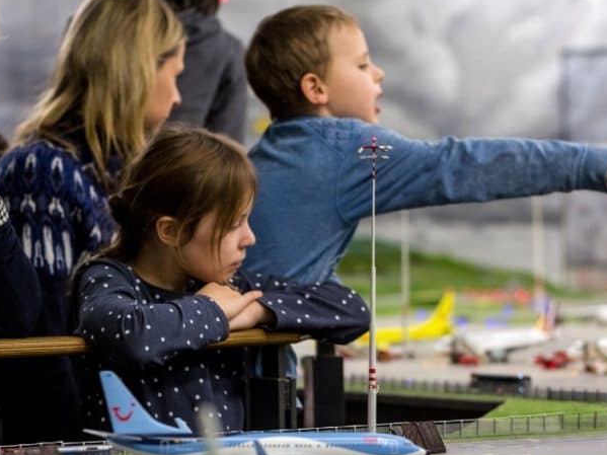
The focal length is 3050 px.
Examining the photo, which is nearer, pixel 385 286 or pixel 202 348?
pixel 202 348

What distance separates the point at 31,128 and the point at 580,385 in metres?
1.76

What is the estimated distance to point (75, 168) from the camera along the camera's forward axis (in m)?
6.65

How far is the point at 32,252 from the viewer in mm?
6539

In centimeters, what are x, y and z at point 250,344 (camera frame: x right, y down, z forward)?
(-9, 20, 537)

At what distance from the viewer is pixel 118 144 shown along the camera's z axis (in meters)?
6.77

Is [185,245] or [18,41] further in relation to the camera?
[18,41]

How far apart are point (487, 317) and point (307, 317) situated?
12.1m

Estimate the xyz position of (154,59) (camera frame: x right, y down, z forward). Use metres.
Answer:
(-0.33, -0.38, 6.82)

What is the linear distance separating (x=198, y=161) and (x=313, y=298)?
0.41 m

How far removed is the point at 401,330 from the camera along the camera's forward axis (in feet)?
42.1

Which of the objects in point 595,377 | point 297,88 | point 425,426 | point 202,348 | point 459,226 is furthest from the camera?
point 459,226

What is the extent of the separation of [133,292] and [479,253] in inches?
744

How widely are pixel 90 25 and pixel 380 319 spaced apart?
31.0ft

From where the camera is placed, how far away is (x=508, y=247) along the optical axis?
24.1 m

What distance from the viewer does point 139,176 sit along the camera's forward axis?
5519mm

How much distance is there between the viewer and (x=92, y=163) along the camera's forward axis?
6711 mm

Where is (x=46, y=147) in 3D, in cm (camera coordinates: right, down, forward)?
(-56, -18, 668)

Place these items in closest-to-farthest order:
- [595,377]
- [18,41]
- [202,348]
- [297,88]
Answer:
[202,348], [297,88], [595,377], [18,41]

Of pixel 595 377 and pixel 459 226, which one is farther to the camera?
pixel 459 226

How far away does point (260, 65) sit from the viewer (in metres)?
6.68

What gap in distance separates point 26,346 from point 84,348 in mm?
149

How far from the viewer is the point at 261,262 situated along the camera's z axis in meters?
6.31
